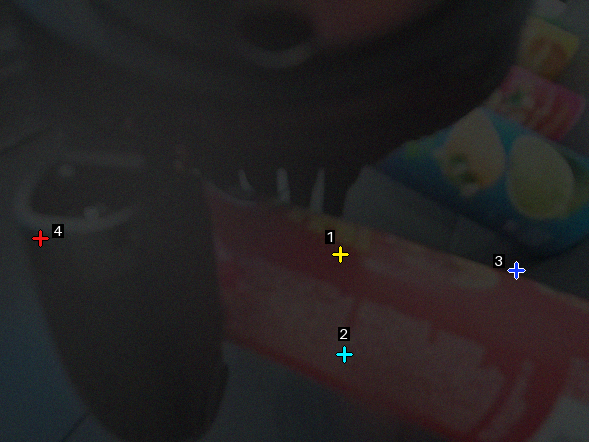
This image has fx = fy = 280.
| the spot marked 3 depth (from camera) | 201 mm |
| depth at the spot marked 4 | 50 mm |
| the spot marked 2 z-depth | 88 mm |
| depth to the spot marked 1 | 88 mm |
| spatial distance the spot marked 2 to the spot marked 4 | 81 mm |
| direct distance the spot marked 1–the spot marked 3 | 186 mm |
